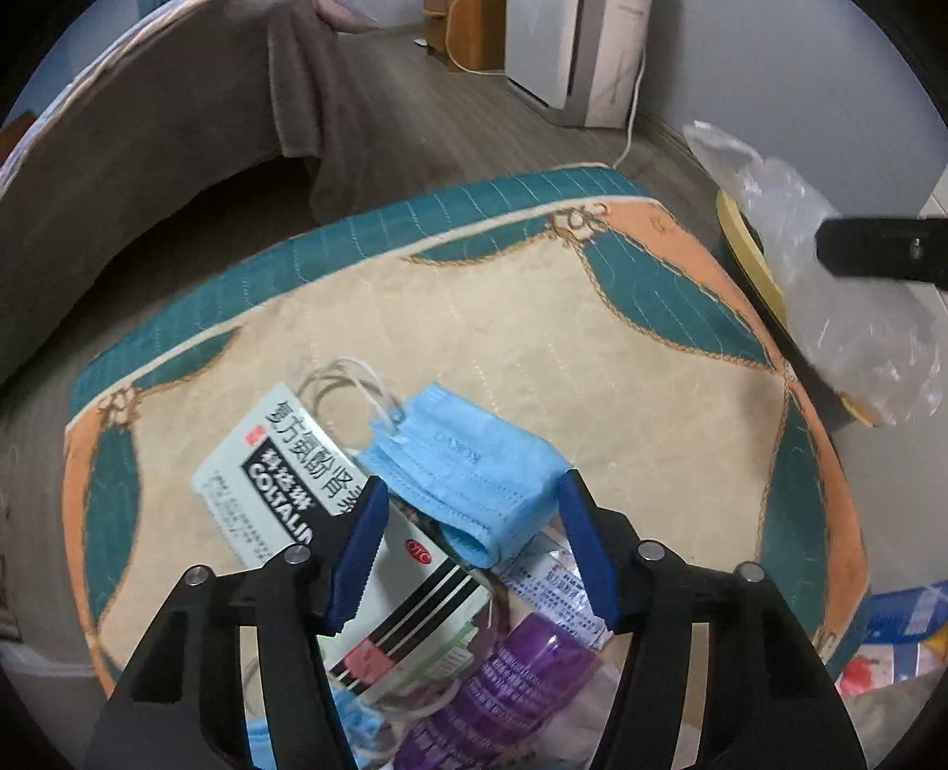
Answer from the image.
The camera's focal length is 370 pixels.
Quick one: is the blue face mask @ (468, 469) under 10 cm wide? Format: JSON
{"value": true}
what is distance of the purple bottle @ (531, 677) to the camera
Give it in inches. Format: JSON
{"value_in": 3.6}
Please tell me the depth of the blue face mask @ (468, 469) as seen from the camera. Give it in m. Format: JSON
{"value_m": 0.126}
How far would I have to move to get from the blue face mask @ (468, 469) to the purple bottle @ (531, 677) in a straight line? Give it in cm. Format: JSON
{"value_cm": 7.8}
